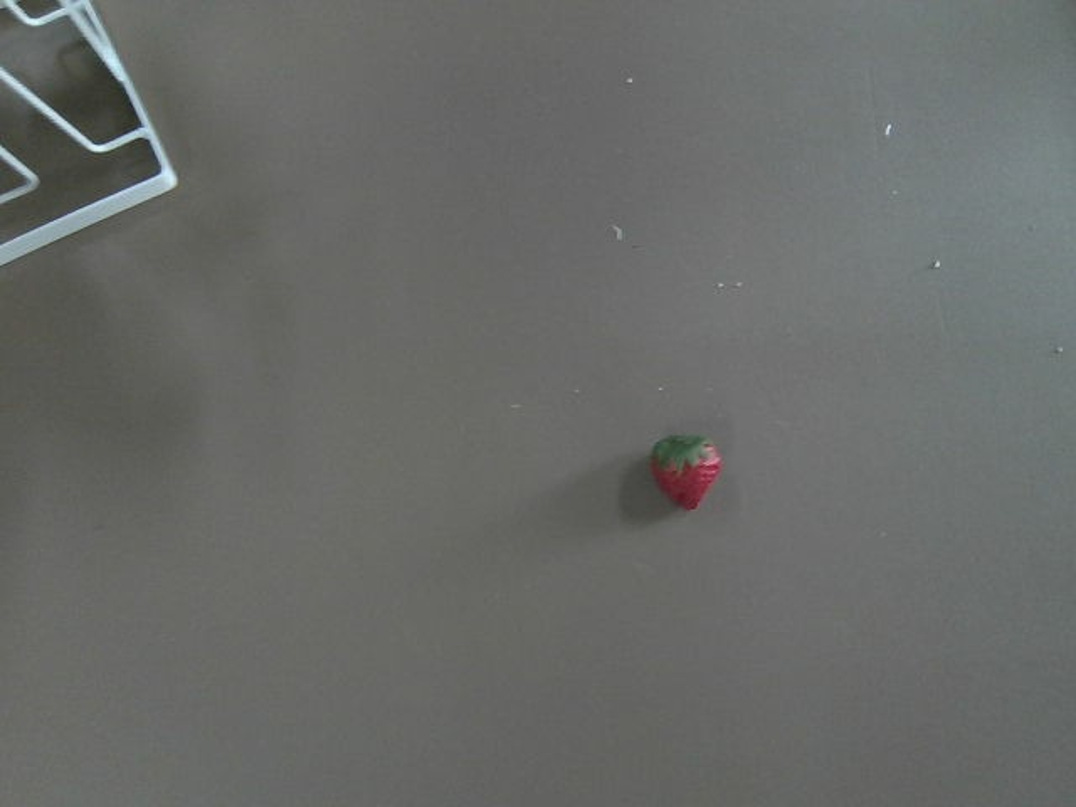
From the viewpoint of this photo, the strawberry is 365 millimetres away.
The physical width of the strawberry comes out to 32 millimetres.
